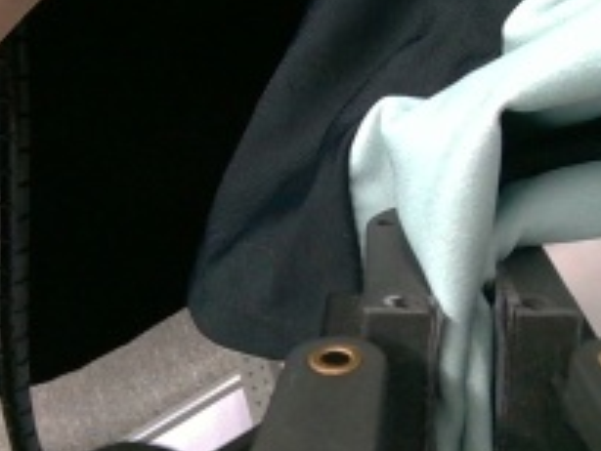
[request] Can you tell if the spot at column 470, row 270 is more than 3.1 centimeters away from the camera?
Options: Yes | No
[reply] Yes
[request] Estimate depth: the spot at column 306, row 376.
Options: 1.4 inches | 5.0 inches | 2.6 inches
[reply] 2.6 inches
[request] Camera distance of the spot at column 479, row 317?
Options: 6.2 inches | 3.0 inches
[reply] 3.0 inches
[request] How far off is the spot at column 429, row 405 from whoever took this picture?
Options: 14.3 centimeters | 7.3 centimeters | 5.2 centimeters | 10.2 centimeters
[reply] 7.3 centimeters
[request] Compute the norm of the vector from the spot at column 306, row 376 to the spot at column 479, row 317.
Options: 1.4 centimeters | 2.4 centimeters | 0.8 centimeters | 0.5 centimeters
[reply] 2.4 centimeters
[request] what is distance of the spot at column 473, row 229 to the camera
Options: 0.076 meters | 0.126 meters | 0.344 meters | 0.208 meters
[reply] 0.076 meters
